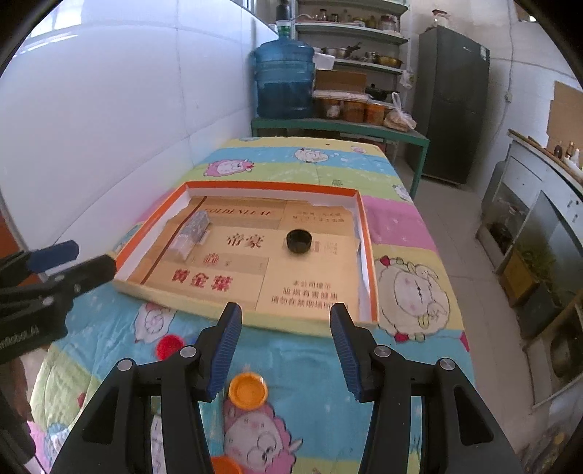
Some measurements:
in this photo, which way does the black bottle cap @ (298, 239) have to slide to end up at the box @ (168, 213): right or left?
left
Does the black bottle cap @ (298, 239) measure wider than 0.62 in? Yes or no?
yes
